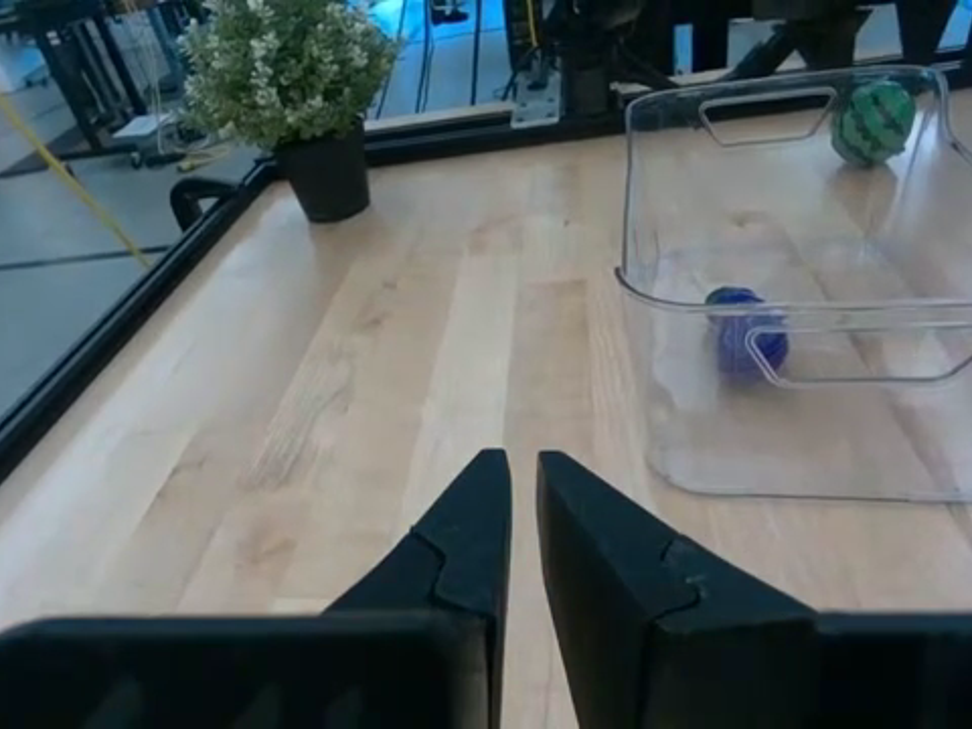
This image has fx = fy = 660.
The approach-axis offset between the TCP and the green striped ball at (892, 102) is 33.7 cm.
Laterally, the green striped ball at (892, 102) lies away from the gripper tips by 25.1 cm to the right.
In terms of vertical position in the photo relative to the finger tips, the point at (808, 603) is further down.
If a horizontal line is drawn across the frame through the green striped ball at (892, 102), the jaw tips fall below it.
